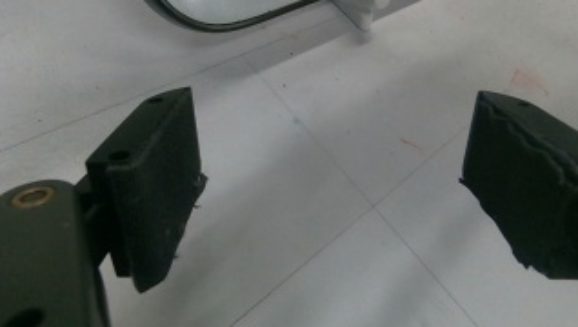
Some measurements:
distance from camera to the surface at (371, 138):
18.4 centimeters
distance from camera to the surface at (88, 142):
14.9 centimeters
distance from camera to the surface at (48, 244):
6.3 centimeters
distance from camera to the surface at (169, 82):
17.1 centimeters
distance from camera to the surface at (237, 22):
15.9 centimeters
